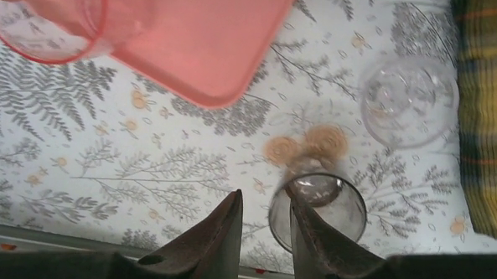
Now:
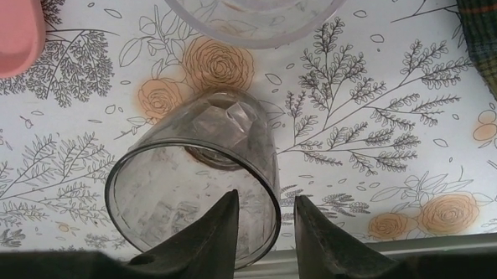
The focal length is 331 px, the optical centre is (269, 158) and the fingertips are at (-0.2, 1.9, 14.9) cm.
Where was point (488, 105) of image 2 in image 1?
[461, 212]
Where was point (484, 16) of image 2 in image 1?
[472, 164]
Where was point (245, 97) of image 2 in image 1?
[335, 165]
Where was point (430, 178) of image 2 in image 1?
[420, 248]
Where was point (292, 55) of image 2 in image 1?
[368, 151]
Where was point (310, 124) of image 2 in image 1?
[363, 193]
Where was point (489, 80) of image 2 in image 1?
[468, 197]
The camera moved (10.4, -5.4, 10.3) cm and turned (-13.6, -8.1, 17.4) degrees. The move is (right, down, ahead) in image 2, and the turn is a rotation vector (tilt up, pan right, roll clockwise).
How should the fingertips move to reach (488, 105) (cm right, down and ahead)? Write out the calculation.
Same point in image 1: (461, 212)
Lens distortion: small
Corrected for the turn = (461, 212) rotated by (13.6, 8.1, -17.4) degrees = (528, 61)
Parallax in y = 61 - 105 = -44 px
Pixels from centre = 61 - 158 = -97 px
Depth = (focal length * move down - pixels from centre * move ahead) / parallax = (331 * (-5.4) - (-97) * 10.3) / (-44) = (-1787.4 - (-999.1)) / (-44) = -788.3 / (-44) = 17.9 cm
Right of the camera = (x - centre x) * depth / focal length = (488 - 269) * 17.9 / 331 = 11.8 cm
Down from the camera = (y - centre y) * depth / focal length = (105 - 158) * 17.9 / 331 = -2.9 cm
Offset = (right, down, depth) - fingertips = (11.8, -2.9, 17.9) - (-0.2, 1.9, 14.9) = (12.0, -4.8, 3.0) cm
Between the fingers? no
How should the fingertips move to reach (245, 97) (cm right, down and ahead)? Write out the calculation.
Same point in image 1: (335, 165)
Lens distortion: small
Corrected for the turn = (335, 165) rotated by (13.6, 8.1, -17.4) degrees = (374, 56)
Parallax in x = 374 - 245 = 129 px
Pixels from centre = 374 - 269 = 105 px
Depth = (focal length * move right - pixels from centre * move ahead) / parallax = (331 * 10.4 - 105 * 10.3) / 129 = (3442.4 - 1081.5) / 129 = 2360.9 / 129 = 18.3 cm
Right of the camera = (x - centre x) * depth / focal length = (245 - 269) * 18.3 / 331 = -1.3 cm
Down from the camera = (y - centre y) * depth / focal length = (97 - 158) * 18.3 / 331 = -3.4 cm
Offset = (right, down, depth) - fingertips = (-1.3, -3.4, 18.3) - (-0.2, 1.9, 14.9) = (-1.1, -5.3, 3.4) cm
Between the fingers? no
